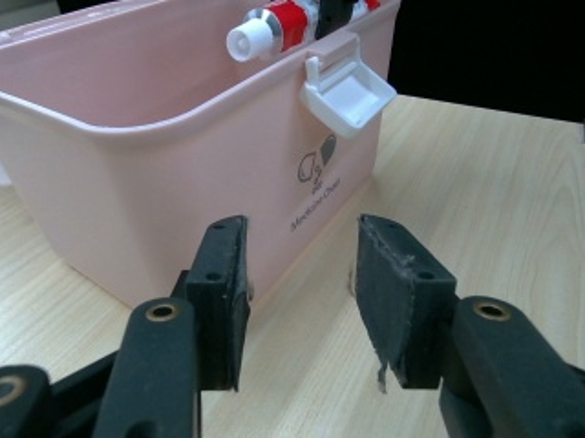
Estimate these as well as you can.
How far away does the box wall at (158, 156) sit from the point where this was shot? 4.9 in
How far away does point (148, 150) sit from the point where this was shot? 4.8 in
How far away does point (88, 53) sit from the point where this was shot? 9.4 in
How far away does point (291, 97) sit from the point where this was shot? 6.7 in
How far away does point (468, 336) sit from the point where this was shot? 2.5 in
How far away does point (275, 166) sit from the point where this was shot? 7.1 in
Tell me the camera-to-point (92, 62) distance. 9.6 in
